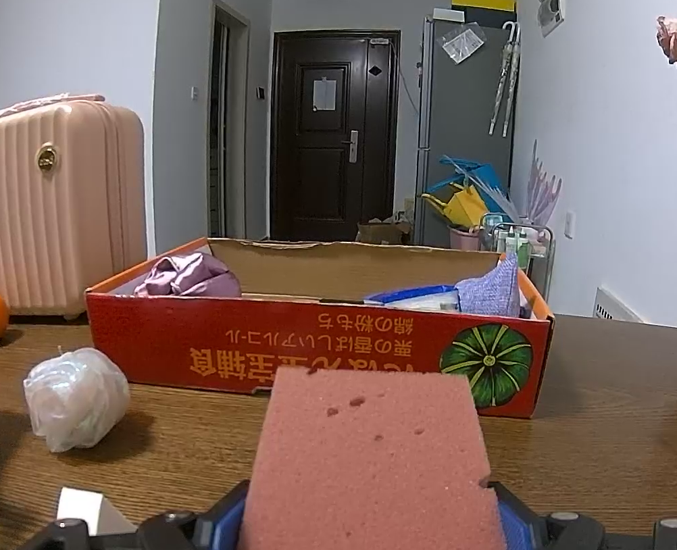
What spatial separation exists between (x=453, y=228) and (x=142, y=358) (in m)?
2.472

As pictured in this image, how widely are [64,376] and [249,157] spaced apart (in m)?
4.104

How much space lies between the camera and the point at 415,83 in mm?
4416

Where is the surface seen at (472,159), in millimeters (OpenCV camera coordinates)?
(770, -703, 2850)

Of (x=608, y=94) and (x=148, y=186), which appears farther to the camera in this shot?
(x=148, y=186)

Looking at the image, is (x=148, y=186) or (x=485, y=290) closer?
(x=485, y=290)

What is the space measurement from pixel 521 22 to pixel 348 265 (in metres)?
2.722

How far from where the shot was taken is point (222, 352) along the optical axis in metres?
0.329

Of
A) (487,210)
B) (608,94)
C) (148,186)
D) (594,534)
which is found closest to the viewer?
(594,534)

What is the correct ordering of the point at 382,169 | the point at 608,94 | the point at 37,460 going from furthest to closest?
the point at 382,169, the point at 608,94, the point at 37,460

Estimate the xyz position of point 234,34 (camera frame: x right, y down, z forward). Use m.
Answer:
(-0.869, -2.031, 3.803)

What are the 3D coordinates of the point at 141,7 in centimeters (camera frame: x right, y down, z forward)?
(-110.9, -156.4, 240.9)

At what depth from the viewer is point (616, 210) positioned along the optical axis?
126.5 cm

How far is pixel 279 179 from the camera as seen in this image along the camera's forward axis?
478.2cm

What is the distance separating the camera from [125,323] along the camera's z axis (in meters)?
0.337

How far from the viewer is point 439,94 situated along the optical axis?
109.62 inches

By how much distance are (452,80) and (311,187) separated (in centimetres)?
223.4

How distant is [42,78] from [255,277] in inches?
115.30

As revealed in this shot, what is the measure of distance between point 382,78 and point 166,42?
2.360 meters

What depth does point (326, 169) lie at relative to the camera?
471.9 cm

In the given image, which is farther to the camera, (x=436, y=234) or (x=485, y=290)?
(x=436, y=234)

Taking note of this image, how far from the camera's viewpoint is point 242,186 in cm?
396.8

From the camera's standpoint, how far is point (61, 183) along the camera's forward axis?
0.446 m
